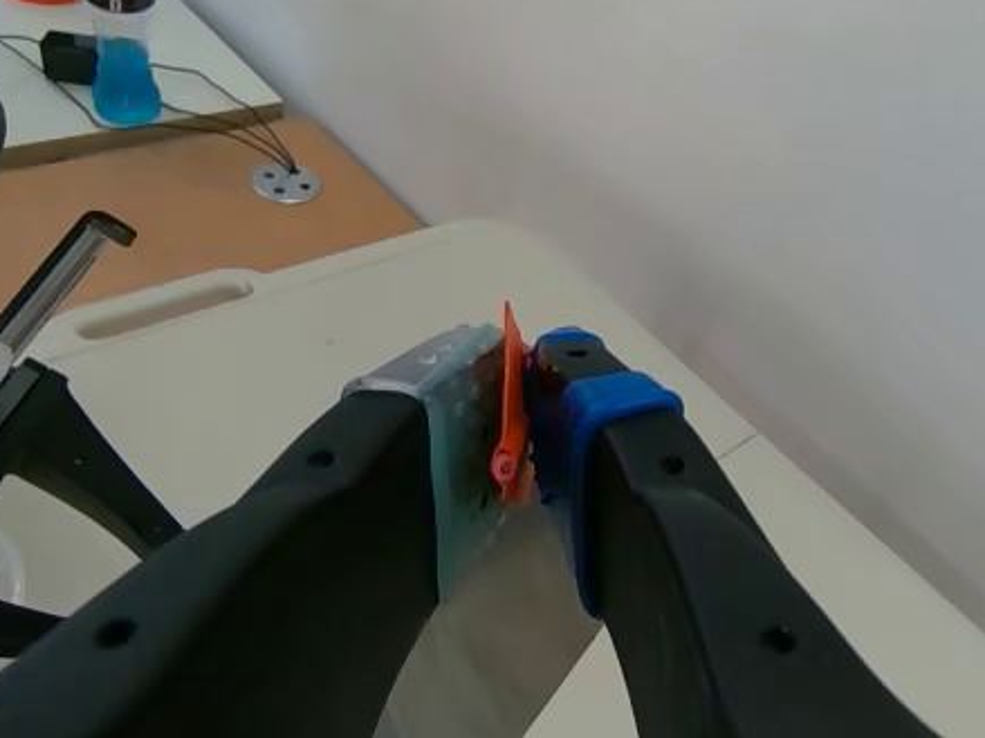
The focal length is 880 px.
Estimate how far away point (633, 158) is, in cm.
76.2
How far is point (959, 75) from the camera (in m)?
0.554
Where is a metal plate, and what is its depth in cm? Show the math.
Location: (272, 182)
Endpoints: (252, 183), (319, 183)
Size in pixels = 319 - 252 = 67 px
Physical size ≈ 7.2 cm
Distance = focal length × physical size / size in pixels = 880 × 7.2 / 67 = 94.6 cm
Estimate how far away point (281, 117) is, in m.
1.084
